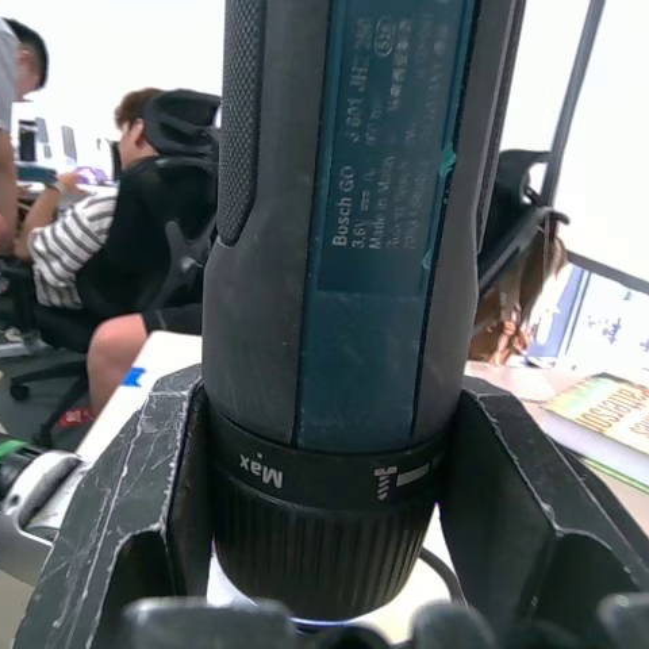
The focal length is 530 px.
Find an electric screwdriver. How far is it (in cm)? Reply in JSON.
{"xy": [341, 283], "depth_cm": 6.1}
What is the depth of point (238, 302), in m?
0.07
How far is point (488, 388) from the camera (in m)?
0.08
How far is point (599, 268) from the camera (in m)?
1.21
